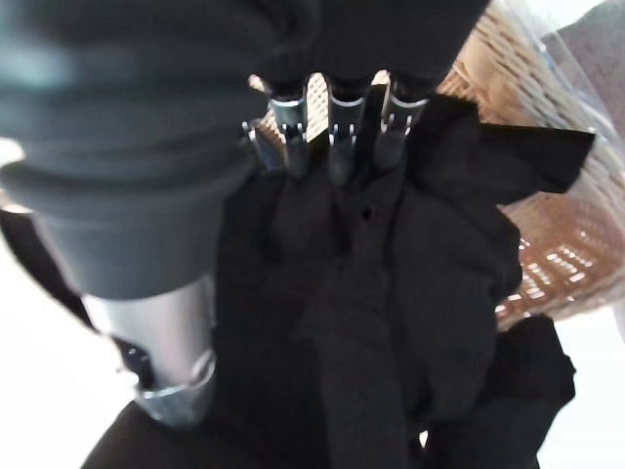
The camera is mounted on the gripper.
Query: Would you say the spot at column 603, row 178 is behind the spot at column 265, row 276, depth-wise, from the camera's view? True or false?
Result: True
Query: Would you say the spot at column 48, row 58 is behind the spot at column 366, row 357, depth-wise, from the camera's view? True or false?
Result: False
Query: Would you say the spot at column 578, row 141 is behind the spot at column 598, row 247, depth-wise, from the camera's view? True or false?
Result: False
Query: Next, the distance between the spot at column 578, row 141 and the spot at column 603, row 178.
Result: Straight line: 60 millimetres.
